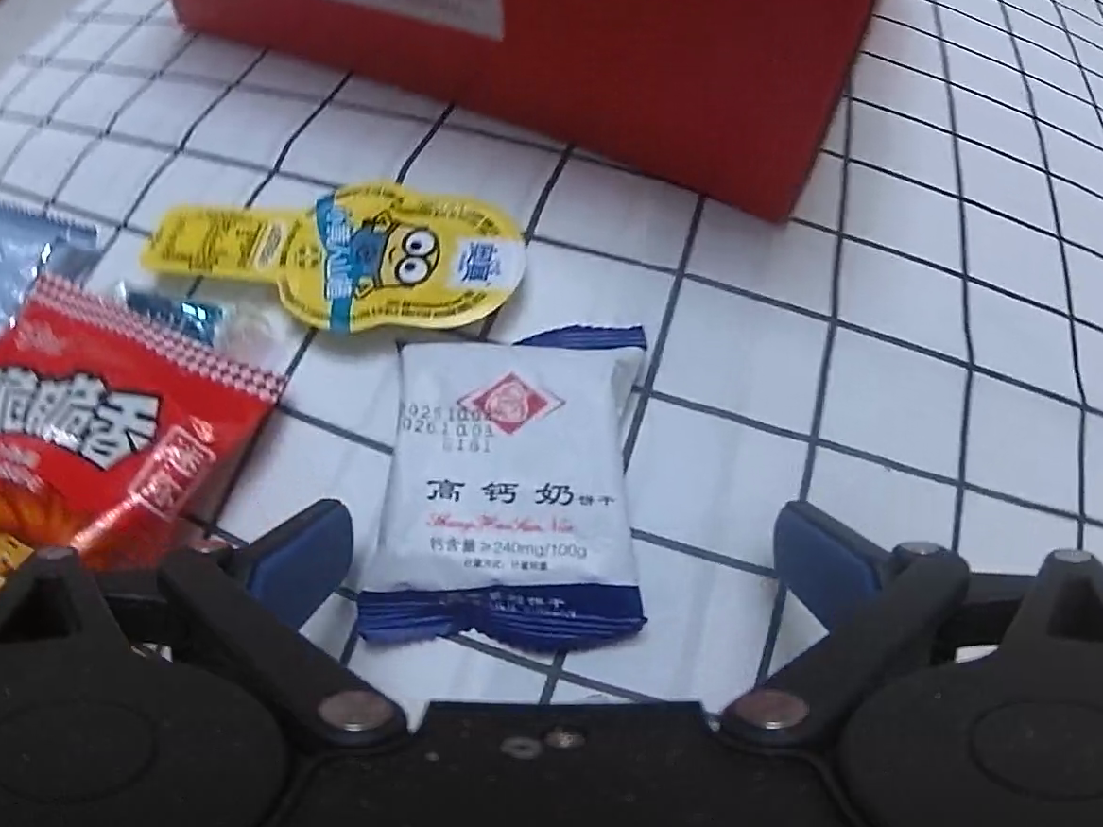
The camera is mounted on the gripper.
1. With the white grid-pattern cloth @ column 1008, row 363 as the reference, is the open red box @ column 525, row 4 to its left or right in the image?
Left.
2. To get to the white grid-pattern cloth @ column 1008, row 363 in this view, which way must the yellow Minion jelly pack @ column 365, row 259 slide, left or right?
Right.
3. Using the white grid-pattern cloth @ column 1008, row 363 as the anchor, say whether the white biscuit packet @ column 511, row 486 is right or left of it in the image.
Left.
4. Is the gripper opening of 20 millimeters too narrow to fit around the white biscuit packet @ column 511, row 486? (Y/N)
Y.
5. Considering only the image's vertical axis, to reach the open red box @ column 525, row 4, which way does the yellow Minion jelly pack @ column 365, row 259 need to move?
Up.
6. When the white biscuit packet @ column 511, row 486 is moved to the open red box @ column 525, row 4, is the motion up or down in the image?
Up.
